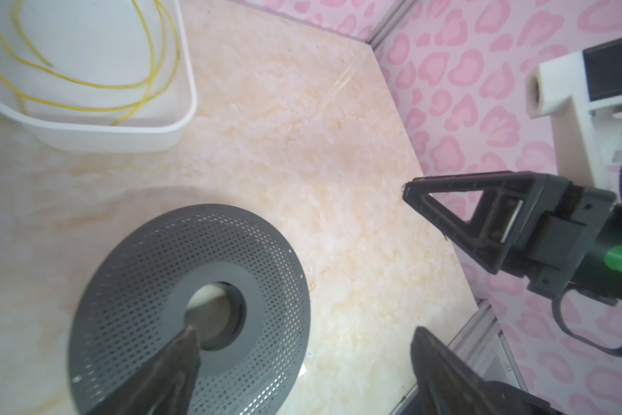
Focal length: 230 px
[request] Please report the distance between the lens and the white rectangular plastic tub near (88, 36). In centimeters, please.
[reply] 28.6
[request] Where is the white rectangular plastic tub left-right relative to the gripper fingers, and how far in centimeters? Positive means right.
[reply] -25.9
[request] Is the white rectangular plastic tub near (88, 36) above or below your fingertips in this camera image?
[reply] above
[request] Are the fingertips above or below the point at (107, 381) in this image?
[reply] above
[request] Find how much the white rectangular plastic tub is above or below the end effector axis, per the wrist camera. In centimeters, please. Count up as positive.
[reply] 13.6
